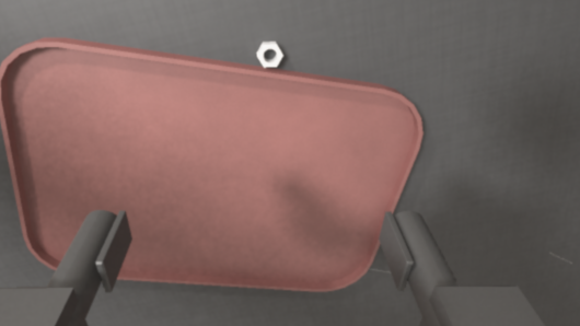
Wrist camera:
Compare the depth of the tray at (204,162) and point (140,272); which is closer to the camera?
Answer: The tray at (204,162)
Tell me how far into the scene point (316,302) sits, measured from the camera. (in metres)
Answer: 0.343 m
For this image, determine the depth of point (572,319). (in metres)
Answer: 0.398 m
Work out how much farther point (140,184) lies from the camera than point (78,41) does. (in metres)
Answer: 0.051 m
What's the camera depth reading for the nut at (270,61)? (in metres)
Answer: 0.222 m
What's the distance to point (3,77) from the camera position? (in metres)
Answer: 0.204 m
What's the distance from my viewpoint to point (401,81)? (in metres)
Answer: 0.243 m
